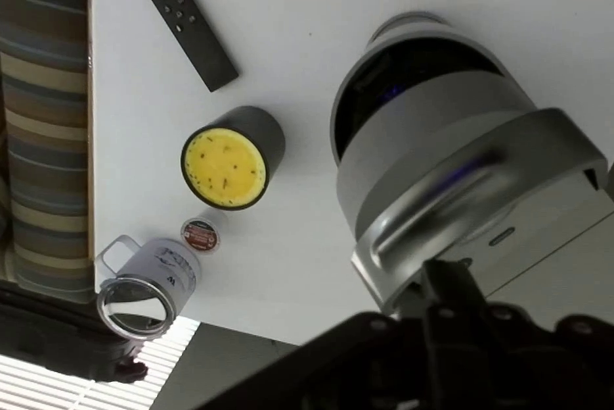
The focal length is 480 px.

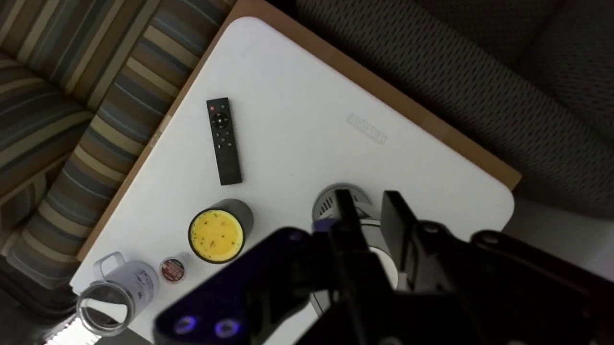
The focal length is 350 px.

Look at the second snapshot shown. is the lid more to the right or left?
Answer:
Left
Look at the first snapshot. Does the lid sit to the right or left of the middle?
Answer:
Left
